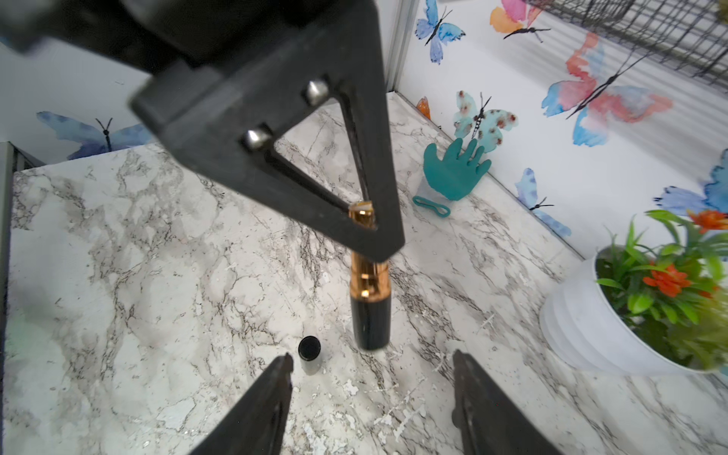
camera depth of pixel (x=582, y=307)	0.28 m
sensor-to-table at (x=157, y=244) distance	0.33 m
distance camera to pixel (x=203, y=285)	0.31 m
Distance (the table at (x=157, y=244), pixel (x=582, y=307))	0.52 m
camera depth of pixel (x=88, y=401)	0.24 m
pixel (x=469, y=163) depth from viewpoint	0.52 m
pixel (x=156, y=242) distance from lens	0.33 m
